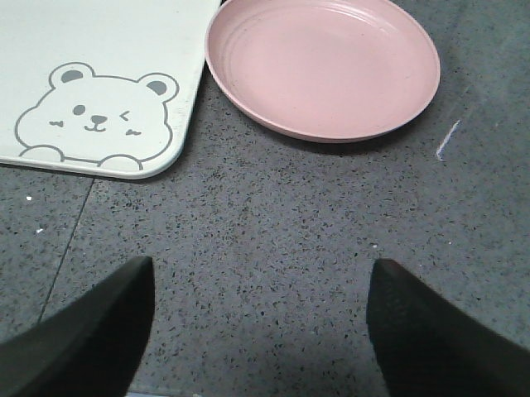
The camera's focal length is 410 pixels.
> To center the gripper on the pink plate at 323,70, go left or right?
right
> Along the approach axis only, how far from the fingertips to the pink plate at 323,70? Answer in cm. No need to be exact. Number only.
28
